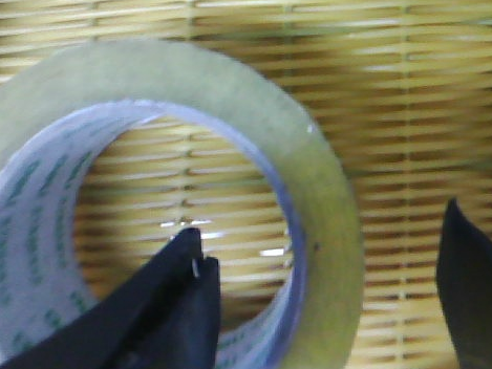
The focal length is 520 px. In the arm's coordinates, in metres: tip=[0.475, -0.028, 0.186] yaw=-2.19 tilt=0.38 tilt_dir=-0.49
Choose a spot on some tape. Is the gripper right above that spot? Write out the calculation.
Tape: at (50, 120)
Spot straight below the gripper: (329, 254)
Gap right in the picture ~ -0.066 m
Gap up in the picture ~ 0.034 m
Picture right, in the arm's axes = (cos(yaw), sin(yaw)) = (cos(-2.19), sin(-2.19)) = (-0.580, -0.814)
Picture up, in the arm's axes = (-sin(yaw), cos(yaw)) = (0.814, -0.580)
Move = gap right * picture right + gap up * picture up = -0.066 * (-0.580, -0.814) + 0.034 * (0.814, -0.580) = (0.066, 0.034) m
Goal = tip + move = (0.475, -0.028) + (0.066, 0.034) = (0.541, 0.006) m
Distance to move = sqrt(0.066**2 + 0.034**2) = 0.074 m
Lined up (within 0.02 m)? 0.074 >= 0.02, so no
